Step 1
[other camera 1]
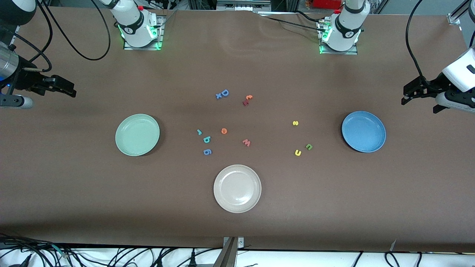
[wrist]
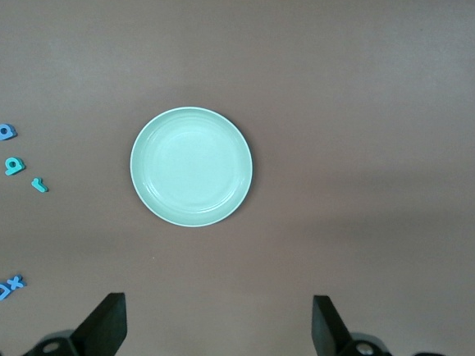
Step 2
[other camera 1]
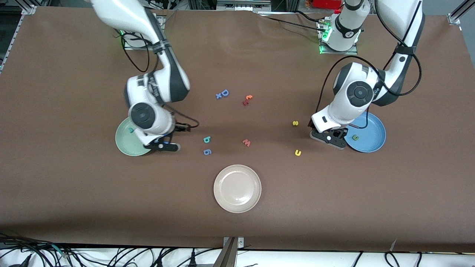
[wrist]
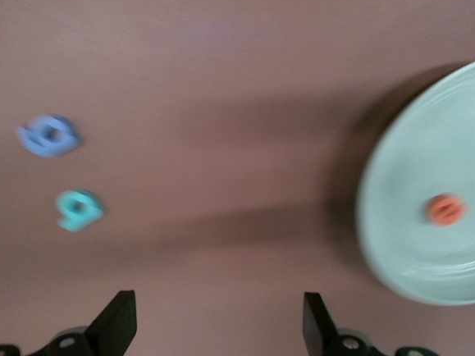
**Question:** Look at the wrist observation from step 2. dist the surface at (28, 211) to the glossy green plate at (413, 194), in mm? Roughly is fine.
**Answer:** 302

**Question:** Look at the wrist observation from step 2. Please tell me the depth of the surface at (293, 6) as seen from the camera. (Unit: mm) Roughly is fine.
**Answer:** 209

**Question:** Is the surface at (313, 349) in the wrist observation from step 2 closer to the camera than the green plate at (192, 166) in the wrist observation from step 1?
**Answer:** yep

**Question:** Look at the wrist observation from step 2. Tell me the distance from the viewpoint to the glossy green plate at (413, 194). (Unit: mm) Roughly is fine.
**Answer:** 245

